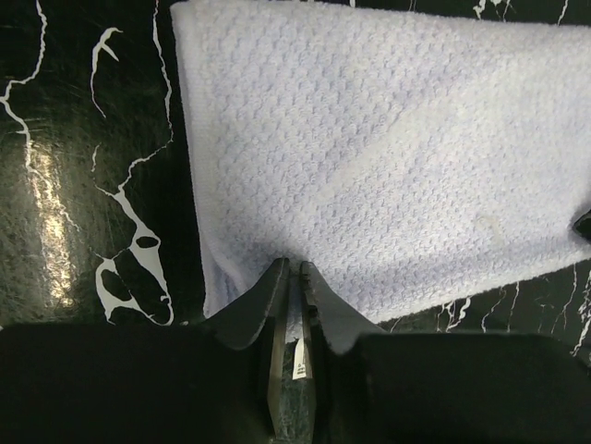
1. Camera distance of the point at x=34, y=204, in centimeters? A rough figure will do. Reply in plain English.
From the lens, the point at x=34, y=204 is about 12 cm away.
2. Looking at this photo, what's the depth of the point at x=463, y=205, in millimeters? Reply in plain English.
The point at x=463, y=205 lies at roughly 169 mm from the camera.
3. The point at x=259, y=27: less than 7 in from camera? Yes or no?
yes
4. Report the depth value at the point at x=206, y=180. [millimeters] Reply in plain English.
The camera sees the point at x=206, y=180 at a depth of 132 mm.
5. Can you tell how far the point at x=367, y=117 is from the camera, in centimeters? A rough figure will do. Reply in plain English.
Along the camera's viewing axis, the point at x=367, y=117 is 14 cm out.
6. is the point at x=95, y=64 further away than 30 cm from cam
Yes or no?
no
